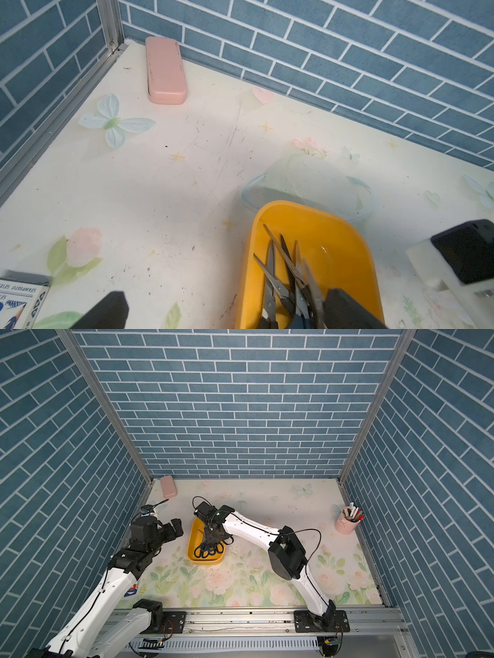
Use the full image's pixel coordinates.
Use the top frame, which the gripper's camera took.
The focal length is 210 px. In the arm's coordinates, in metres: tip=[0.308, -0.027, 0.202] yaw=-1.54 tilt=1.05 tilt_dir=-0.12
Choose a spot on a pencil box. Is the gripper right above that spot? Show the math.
Pencil box: pixel (6, 310)
Spot straight below the gripper: (185, 304)
Offset right in the image ≈ -0.176 m
Offset up in the image ≈ -0.007 m
Image right, in the arm's axes = (cos(yaw), sin(yaw)) = (cos(-1.54), sin(-1.54)) = (0.031, -1.000)
Image up, in the arm's axes = (-sin(yaw), cos(yaw)) = (1.000, 0.031)
Move = offset right * image right + offset up * image up = -0.176 * (0.031, -1.000) + (-0.007) * (1.000, 0.031) = (-0.012, 0.176) m
Goal = tip + move = (0.308, -0.027) + (-0.012, 0.176) = (0.296, 0.149) m
Distance to move = sqrt((-0.012)^2 + 0.176^2) = 0.176 m
Lined up (within 0.02 m)? 0.176 >= 0.02, so no
